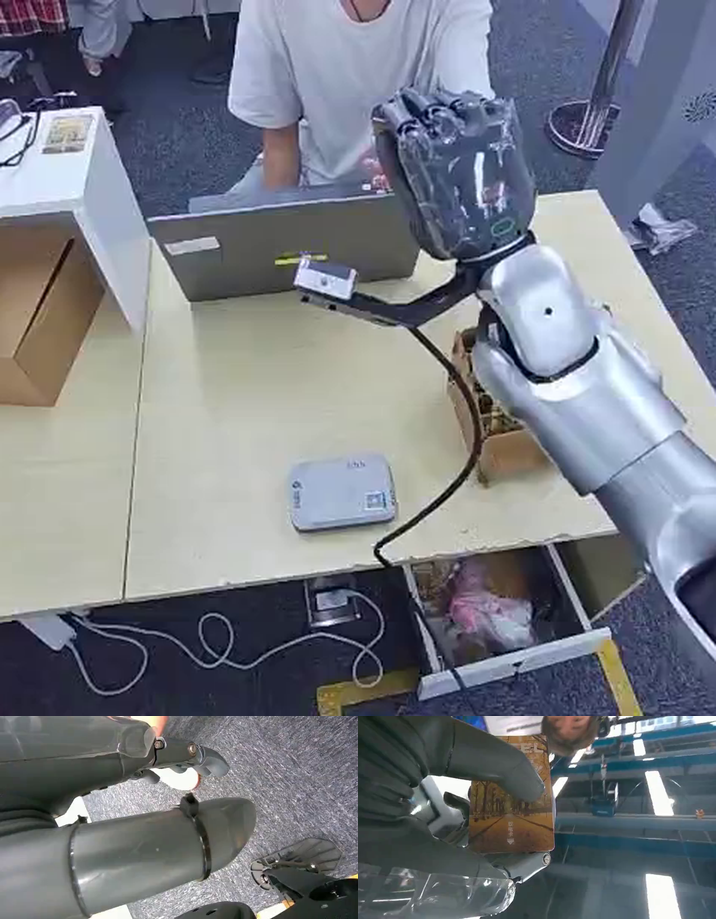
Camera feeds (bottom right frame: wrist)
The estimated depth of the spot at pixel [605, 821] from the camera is 2.049 metres.
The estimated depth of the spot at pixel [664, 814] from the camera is 1.799 metres.
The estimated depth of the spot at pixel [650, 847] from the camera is 1.647 metres.
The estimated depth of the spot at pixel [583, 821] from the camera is 2.191 metres.
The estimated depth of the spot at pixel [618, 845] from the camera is 1.810 metres.
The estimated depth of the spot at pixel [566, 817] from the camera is 2.310 metres.
